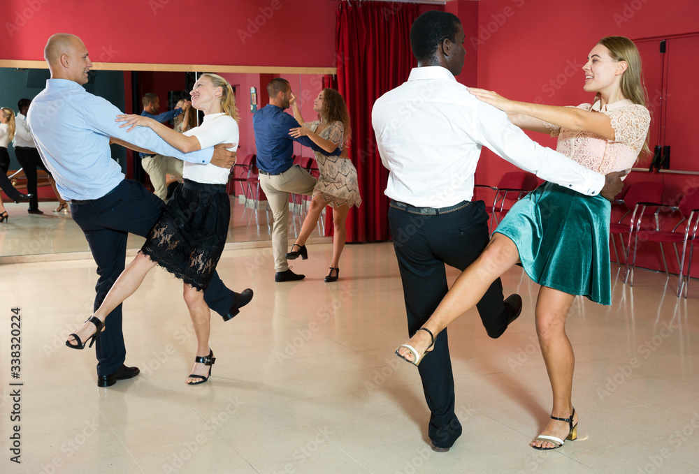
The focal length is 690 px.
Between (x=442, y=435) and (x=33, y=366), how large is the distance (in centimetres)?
232

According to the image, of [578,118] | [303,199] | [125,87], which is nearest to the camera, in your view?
[578,118]

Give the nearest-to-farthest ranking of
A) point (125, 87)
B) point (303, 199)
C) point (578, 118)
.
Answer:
point (578, 118), point (125, 87), point (303, 199)

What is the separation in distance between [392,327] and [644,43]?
388 centimetres

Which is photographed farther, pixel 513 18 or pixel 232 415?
pixel 513 18

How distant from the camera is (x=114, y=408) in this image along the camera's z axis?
3.16m

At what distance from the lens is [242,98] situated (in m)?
8.06

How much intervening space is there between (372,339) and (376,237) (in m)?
4.26

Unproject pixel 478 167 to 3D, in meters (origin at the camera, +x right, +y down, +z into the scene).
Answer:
(1.62, -0.87, 8.72)

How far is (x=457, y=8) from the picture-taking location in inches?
328

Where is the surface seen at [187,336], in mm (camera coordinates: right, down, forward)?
(-1009, 623, 4316)

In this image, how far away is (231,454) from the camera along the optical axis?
2.68 m

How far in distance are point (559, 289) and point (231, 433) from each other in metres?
1.45

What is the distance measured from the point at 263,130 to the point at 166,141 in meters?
2.75

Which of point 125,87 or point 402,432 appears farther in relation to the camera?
point 125,87

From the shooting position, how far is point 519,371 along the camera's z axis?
11.9 feet

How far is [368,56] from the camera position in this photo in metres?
8.13

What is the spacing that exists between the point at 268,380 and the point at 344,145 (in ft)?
9.80

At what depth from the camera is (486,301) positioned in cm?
274

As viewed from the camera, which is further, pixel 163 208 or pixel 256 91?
pixel 256 91

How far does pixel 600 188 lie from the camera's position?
2455 millimetres

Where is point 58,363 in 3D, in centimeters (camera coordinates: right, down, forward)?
(-160, 69, 379)

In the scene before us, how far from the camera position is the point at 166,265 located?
10.7 ft
